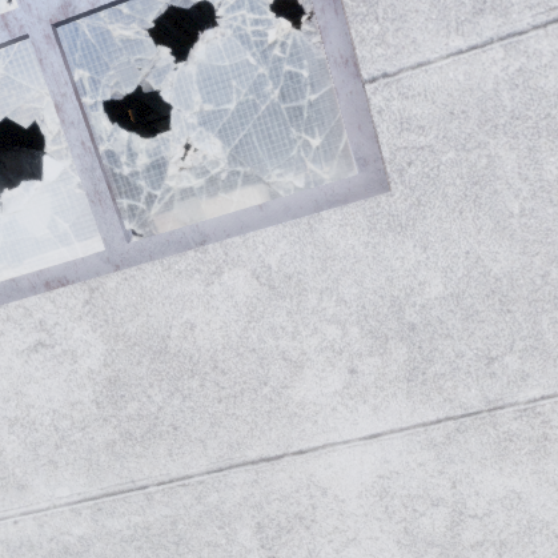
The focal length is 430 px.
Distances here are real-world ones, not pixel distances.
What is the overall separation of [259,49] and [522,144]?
8972 mm

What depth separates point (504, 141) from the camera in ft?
4.98

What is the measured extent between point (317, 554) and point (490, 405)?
1014 mm

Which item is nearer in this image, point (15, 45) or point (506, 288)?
point (506, 288)

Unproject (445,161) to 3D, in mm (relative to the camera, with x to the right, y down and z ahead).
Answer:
(623, -440, 1553)

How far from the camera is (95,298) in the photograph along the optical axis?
5.95 ft

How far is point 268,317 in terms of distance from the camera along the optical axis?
175 centimetres

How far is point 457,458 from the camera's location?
1.78 metres

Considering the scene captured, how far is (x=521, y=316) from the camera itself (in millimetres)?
1636

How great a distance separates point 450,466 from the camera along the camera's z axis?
70.5 inches

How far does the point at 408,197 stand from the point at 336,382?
80 centimetres

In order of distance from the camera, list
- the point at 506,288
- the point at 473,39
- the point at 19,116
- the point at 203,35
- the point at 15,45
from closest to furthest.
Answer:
the point at 473,39
the point at 506,288
the point at 15,45
the point at 203,35
the point at 19,116

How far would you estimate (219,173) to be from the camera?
17712 millimetres

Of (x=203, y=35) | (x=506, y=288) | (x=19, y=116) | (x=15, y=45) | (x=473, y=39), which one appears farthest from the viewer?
(x=19, y=116)

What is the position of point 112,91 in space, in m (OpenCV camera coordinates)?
(-4.01, -4.57, 10.29)

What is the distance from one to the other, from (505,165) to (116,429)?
6.32ft

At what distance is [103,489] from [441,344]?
1628 mm

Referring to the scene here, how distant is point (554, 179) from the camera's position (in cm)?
152

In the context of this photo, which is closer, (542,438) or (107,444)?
(542,438)

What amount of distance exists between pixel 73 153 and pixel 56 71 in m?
0.32

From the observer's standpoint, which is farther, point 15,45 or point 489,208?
point 15,45

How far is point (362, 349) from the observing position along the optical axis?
68.2 inches

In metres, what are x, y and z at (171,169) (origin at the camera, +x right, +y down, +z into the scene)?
(-4.50, -4.63, 17.89)
